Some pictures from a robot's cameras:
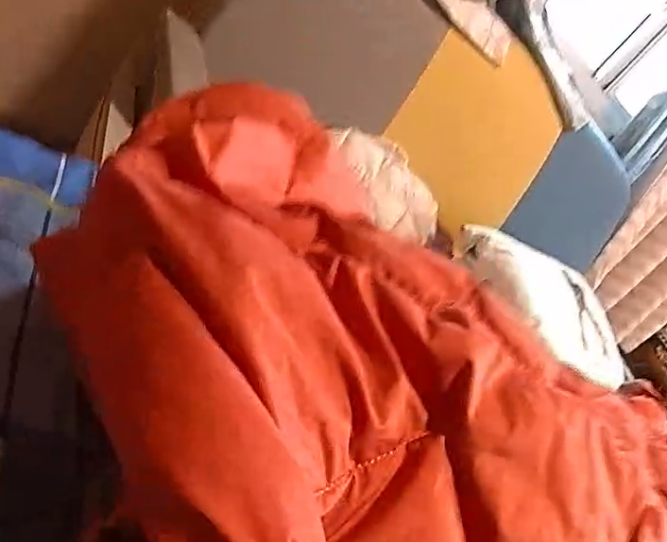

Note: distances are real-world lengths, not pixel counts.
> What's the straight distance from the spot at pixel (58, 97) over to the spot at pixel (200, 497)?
~1291 millimeters
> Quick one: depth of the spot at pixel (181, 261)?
~118 millimeters
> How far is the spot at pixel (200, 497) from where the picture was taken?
~84 millimeters
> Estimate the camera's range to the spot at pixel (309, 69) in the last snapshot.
~952 millimeters
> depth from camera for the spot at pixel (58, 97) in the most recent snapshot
~1156 millimeters
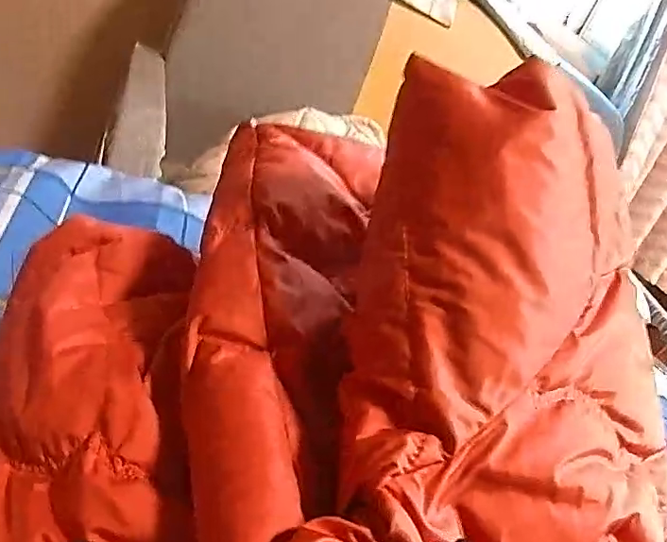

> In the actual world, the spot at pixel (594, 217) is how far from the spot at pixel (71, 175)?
~369 millimeters
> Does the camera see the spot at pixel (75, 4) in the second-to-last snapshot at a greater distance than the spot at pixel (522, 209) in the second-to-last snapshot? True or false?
False
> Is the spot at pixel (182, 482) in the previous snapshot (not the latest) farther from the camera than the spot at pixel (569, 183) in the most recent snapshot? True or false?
False
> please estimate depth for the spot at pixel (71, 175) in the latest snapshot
~414 millimeters
